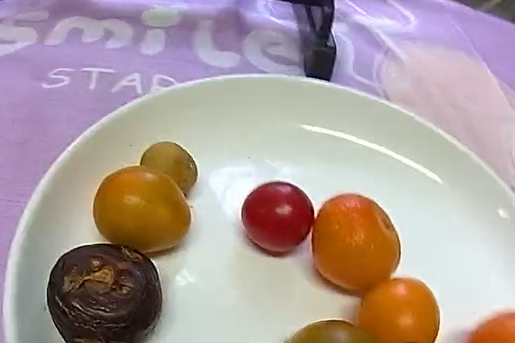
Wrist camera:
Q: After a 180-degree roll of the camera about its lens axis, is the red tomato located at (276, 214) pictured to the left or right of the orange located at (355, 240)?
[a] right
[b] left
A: a
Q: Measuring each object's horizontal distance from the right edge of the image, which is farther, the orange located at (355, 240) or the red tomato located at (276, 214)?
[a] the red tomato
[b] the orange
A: a
